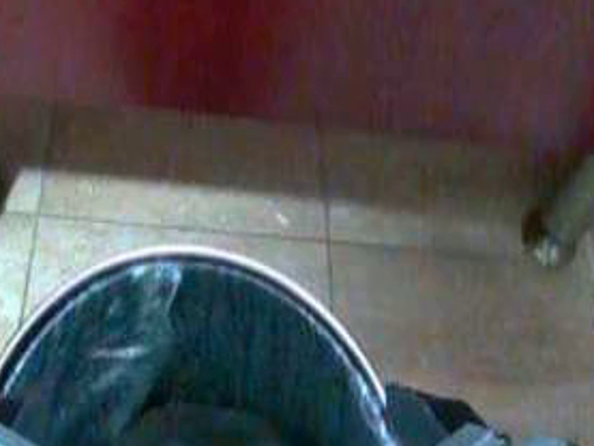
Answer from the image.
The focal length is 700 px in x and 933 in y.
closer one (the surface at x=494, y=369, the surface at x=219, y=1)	the surface at x=219, y=1
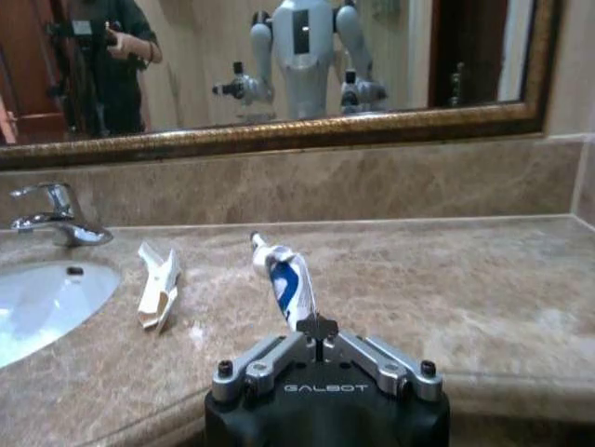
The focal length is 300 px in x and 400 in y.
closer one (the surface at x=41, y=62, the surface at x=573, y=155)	the surface at x=573, y=155
